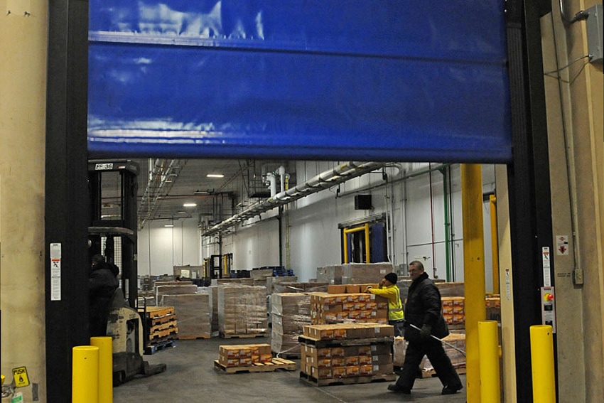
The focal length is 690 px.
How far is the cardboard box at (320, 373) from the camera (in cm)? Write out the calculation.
Opposite edges: (311, 372), (332, 374)
Real size ≈ 35.2 cm
Size in pixels = √((332 - 311)² + (374 - 372)²) = 21 px
Depth = focal length × real size / size in pixels = 690 × 35.2 / 21 = 1156.6 cm
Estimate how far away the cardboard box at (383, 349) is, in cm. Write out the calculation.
Opposite edges: (370, 349), (392, 348)
Real size ≈ 37.5 cm
Size in pixels = √((392 - 370)² + (349 - 348)²) = 22 px
Depth = focal length × real size / size in pixels = 690 × 37.5 / 22 = 1176.1 cm
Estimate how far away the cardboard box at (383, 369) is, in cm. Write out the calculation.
Opposite edges: (372, 370), (393, 369)
Real size ≈ 35.6 cm
Size in pixels = √((393 - 372)² + (370 - 369)²) = 21 px
Depth = focal length × real size / size in pixels = 690 × 35.6 / 21 = 1169.7 cm
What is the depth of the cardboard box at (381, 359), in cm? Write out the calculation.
Opposite edges: (371, 359), (392, 359)
Real size ≈ 35.3 cm
Size in pixels = 392 - 371 = 21 px
Depth = focal length × real size / size in pixels = 690 × 35.3 / 21 = 1159.9 cm
